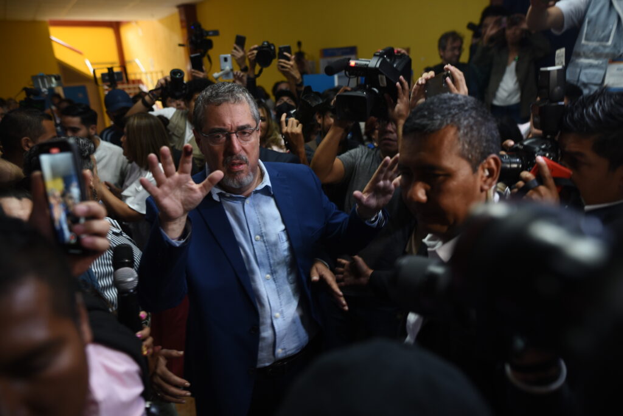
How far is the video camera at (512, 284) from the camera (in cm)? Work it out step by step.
Opposite edges: (391, 276), (601, 276)
Physical size ≈ 17.3 cm
Apparent size = 601 - 391 = 210 px
Focal length ≈ 410 px
Depth = focal length * physical size / apparent size = 410 * 17.3 / 210 = 33.8 cm
